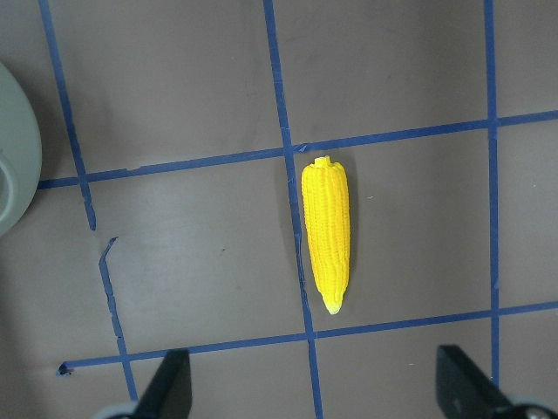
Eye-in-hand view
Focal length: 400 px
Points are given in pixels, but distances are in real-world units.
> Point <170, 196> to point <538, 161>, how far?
It comes to 439 millimeters.
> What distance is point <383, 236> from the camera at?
Somewhere near 495 millimeters.
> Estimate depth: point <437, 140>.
Roughly 469 millimeters.
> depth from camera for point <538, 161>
Looks like 476 millimeters.
